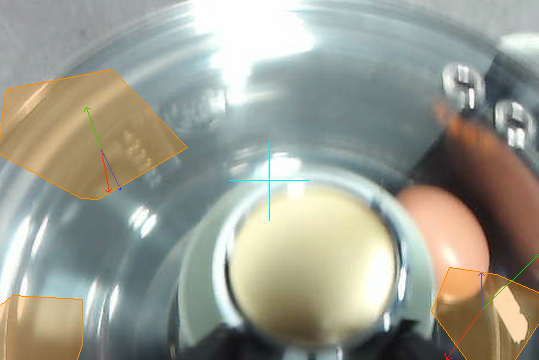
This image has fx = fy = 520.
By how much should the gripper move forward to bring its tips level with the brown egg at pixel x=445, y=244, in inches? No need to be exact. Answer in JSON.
{"value_in": 4}
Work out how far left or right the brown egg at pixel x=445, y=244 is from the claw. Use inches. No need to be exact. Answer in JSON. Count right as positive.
{"right_in": 2}
